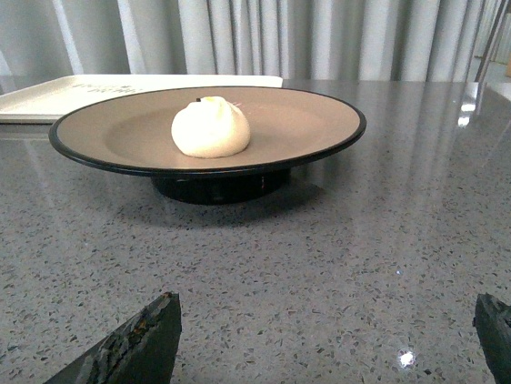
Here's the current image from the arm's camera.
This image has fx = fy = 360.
- Forward gap along the gripper's pointing direction between gripper tips and the plate seen at (120,134) (centimeters)? Format: JSON
- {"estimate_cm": 20.8}
- Left or right: which way must the jaws travel to line up with the plate seen at (120,134)? Format: JSON
- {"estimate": "left"}
